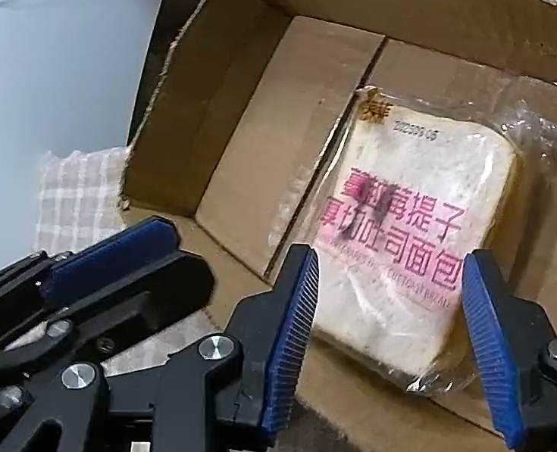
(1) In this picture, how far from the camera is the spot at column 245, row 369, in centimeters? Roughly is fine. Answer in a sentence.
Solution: Relative to the camera, the spot at column 245, row 369 sits at a depth of 8 cm.
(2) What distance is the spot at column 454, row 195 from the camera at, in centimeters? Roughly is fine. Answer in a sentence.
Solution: The camera sees the spot at column 454, row 195 at a depth of 16 cm.
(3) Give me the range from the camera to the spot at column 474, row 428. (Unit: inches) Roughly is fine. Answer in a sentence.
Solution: The z-distance from the camera to the spot at column 474, row 428 is 7 in.
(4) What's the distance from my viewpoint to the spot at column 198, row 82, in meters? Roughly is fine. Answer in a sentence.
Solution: The depth of the spot at column 198, row 82 is 0.28 m.
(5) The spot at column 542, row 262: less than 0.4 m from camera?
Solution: yes
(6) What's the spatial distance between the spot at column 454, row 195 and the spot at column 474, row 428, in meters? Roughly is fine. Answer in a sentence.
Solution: A straight line from the spot at column 454, row 195 to the spot at column 474, row 428 would be 0.10 m long.
